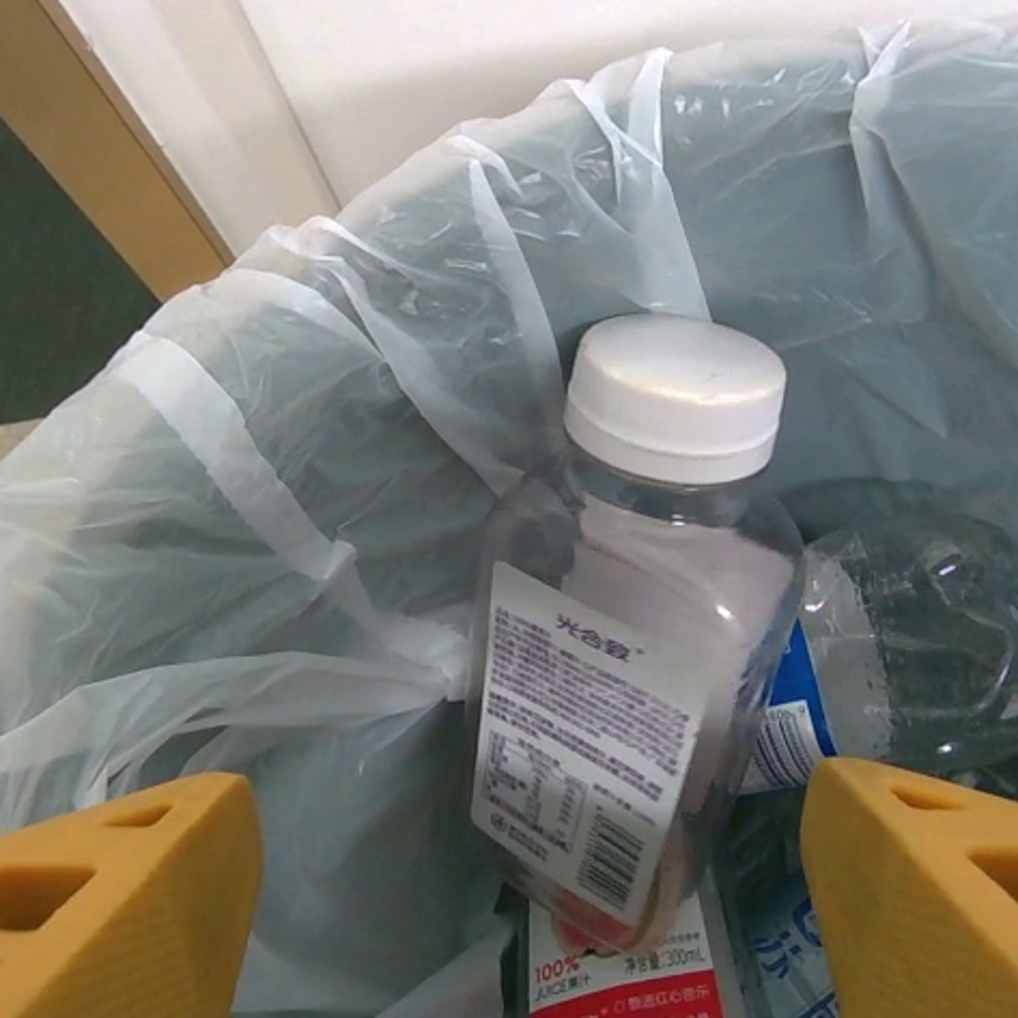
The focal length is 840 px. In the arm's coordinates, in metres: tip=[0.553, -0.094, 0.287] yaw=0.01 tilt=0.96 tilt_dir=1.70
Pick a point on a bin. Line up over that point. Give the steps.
Bin: pixel (267, 478)
Where the gripper would land: (603, 880)
Offset right in the image ≈ -0.044 m
Offset up in the image ≈ 0.052 m
Image right, in the arm's axes = (cos(yaw), sin(yaw)) = (cos(0.01), sin(0.01)) = (1.000, 0.010)
Image up, in the arm's axes = (-sin(yaw), cos(yaw)) = (-0.010, 1.000)
Move = offset right * image right + offset up * image up = -0.044 * (1.000, 0.010) + 0.052 * (-0.010, 1.000) = (-0.045, 0.052) m
Goal = tip + move = (0.553, -0.094) + (-0.045, 0.052) = (0.508, -0.042) m
Distance to move = sqrt((-0.045)^2 + 0.052^2) = 0.069 m
Lined up to begin with (within 0.02 m)? 0.069 >= 0.02, so no
